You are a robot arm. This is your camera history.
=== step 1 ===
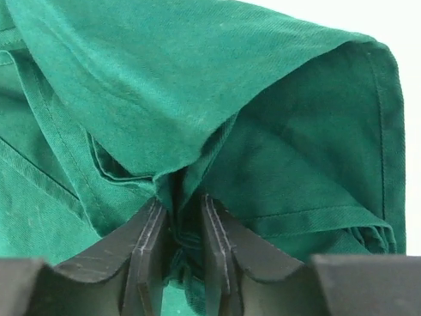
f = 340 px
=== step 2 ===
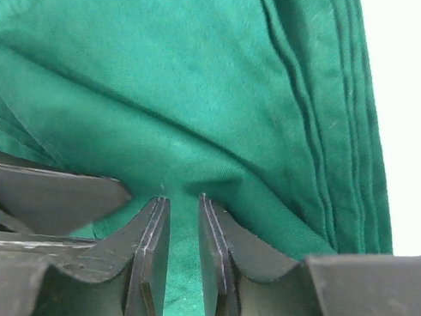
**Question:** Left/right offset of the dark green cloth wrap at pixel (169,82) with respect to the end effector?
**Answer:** left: 4 mm

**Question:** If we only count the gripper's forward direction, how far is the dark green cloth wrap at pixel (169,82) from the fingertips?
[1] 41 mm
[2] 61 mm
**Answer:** 1

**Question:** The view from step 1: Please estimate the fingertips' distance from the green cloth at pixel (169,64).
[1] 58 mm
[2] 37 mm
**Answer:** 1

